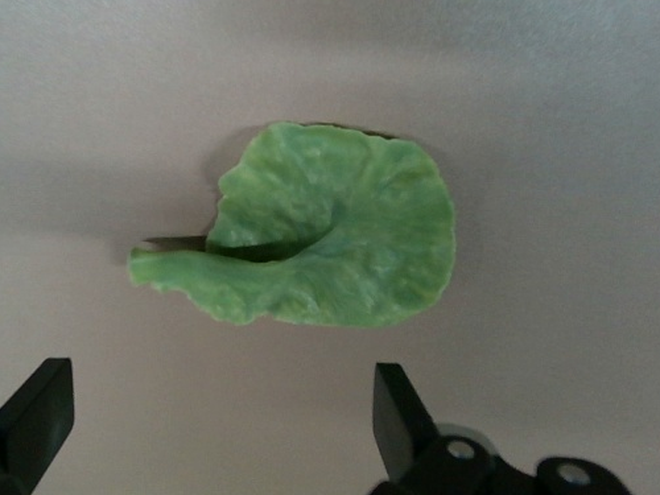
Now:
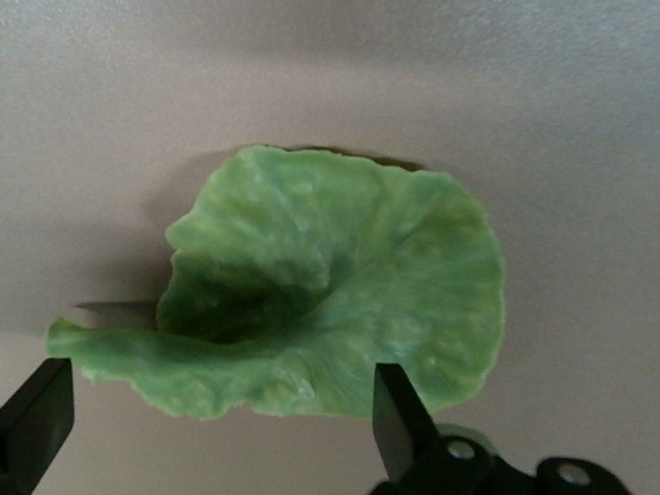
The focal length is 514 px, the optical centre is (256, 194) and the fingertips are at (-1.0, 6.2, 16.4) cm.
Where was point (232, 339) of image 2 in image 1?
[260, 262]
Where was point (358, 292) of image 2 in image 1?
[351, 229]
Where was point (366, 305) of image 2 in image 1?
[357, 240]
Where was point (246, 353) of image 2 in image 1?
[270, 271]
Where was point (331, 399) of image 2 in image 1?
[331, 313]
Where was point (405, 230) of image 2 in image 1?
[384, 182]
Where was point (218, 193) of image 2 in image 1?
[255, 153]
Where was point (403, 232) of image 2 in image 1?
[383, 184]
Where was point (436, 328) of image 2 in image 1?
[407, 257]
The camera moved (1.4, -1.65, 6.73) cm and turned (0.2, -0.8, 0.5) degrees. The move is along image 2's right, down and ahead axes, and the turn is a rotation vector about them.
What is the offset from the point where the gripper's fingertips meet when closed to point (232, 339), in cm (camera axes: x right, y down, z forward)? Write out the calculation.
In image 1: (260, 262)
Lens distortion: small
With the camera's turn undone = (260, 262) rotated by (-0.2, 0.8, -0.5) degrees = (268, 264)
Parallax in y = 264 - 339 = -75 px
Pixels from centre = 264 - 194 = 70 px
Depth = (focal length * move down - pixels from centre * move ahead) / parallax = (514 * (-1.65) - 70 * 6.73) / (-75) = (-848.1 - 471.1) / (-75) = -1319.2 / (-75) = 17.6 cm
Right of the camera = (x - centre x) * depth / focal length = (232 - 256) * 17.6 / 514 = -0.8 cm
Down from the camera = (y - centre y) * depth / focal length = (339 - 194) * 17.6 / 514 = 5.0 cm
Offset = (right, down, depth) - fingertips = (-0.8, 5.0, 17.6) - (-1.0, 6.2, 16.4) = (0.2, -1.2, 1.2) cm
Is that point where the fingertips would close? maybe
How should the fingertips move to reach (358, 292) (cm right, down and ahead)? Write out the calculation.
In image 1: (351, 229)
Lens distortion: small
With the camera's turn undone = (351, 229) rotated by (-0.2, 0.8, -0.5) degrees = (359, 230)
Parallax in y = 230 - 292 = -62 px
Pixels from centre = 230 - 194 = 36 px
Depth = (focal length * move down - pixels from centre * move ahead) / parallax = (514 * (-1.65) - 36 * 6.73) / (-62) = (-848.1 - 242.28) / (-62) = -1090.38 / (-62) = 17.6 cm
Right of the camera = (x - centre x) * depth / focal length = (358 - 256) * 17.6 / 514 = 3.5 cm
Down from the camera = (y - centre y) * depth / focal length = (292 - 194) * 17.6 / 514 = 3.4 cm
Offset = (right, down, depth) - fingertips = (3.5, 3.4, 17.6) - (-1.0, 6.2, 16.4) = (4.5, -2.8, 1.2) cm
Is that point where the fingertips would close? no
